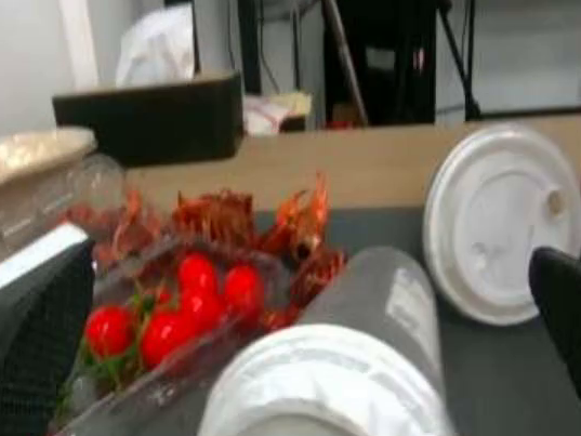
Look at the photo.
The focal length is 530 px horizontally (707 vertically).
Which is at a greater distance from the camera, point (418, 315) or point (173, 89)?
Point (173, 89).
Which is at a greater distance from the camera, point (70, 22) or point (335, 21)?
Point (335, 21).
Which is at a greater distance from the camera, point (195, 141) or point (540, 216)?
Point (195, 141).
